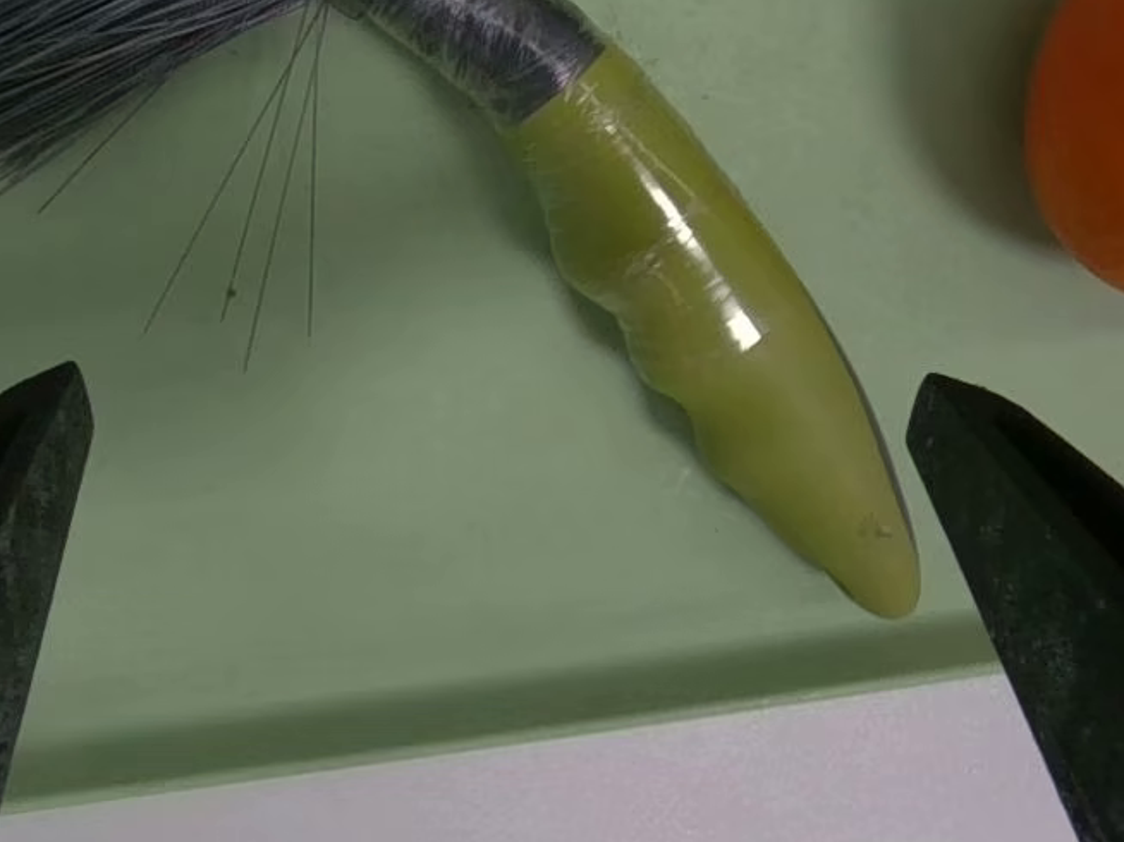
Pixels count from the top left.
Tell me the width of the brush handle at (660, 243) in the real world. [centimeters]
2.7 cm
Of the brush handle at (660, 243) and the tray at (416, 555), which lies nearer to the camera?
The brush handle
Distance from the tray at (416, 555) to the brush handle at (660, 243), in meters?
0.074 m
